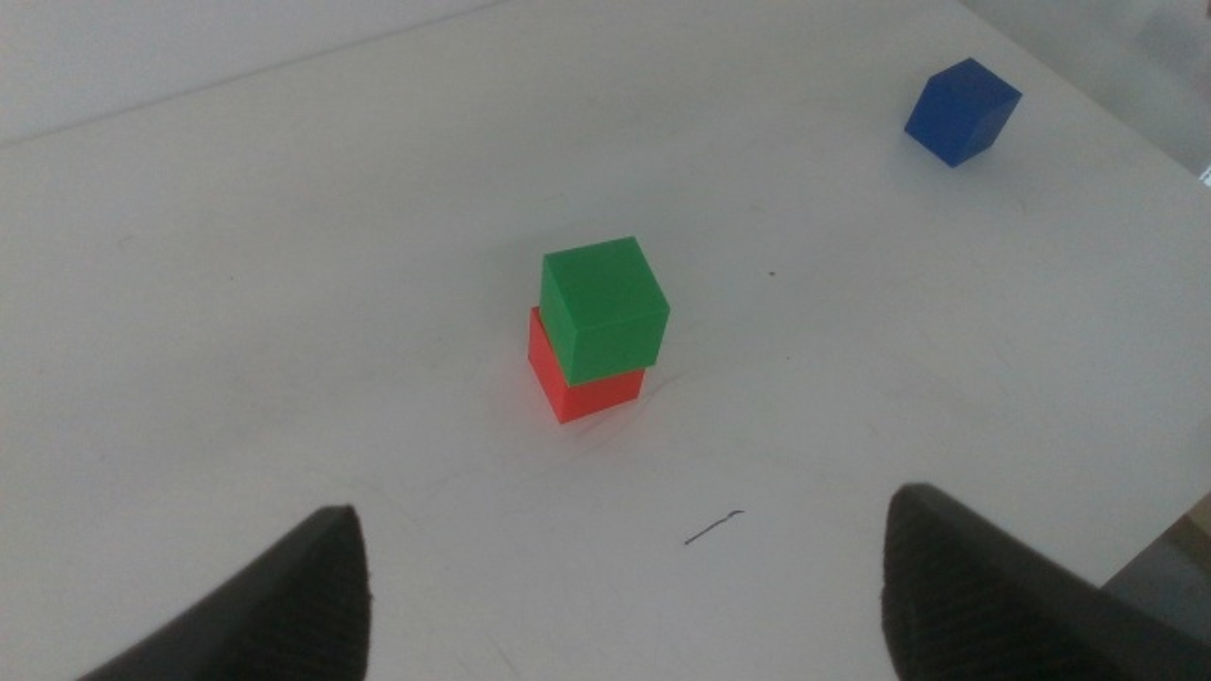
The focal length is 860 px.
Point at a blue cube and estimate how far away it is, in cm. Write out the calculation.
Location: (962, 108)
Edges: (925, 86), (996, 137)
Size in the image = √((996 − 925)² + (137 − 86)²) = 87 px
Real size ≈ 6.6 cm
Distance = focal length × real size ÷ size in the image = 860 × 6.6 ÷ 87 = 65.2 cm
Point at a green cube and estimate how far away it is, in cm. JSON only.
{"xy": [606, 301], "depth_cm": 42.5}
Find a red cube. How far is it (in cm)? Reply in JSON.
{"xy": [595, 396], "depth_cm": 48.7}
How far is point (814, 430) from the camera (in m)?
0.513
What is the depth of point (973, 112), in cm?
62.5
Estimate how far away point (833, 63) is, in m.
0.748
